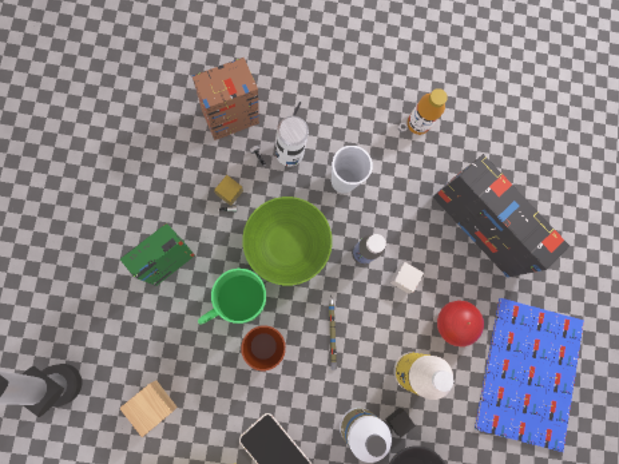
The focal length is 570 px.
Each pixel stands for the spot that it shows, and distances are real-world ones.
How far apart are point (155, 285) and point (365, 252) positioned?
0.375m

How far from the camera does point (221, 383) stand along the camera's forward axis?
1.002m

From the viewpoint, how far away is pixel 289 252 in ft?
3.426

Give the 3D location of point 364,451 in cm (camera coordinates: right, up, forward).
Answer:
(8.3, -33.3, 87.0)

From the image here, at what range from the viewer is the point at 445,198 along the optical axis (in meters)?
1.041

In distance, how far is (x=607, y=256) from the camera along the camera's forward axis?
3.593 feet

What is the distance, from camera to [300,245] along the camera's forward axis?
104.8 centimetres

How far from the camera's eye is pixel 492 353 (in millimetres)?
1037

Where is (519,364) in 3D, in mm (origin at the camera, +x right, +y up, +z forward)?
(385, -242, 1037)

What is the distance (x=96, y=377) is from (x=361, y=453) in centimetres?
46.7

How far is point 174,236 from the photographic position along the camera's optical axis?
0.858m

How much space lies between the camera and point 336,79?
3.644 feet

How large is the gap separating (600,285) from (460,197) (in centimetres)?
35.3
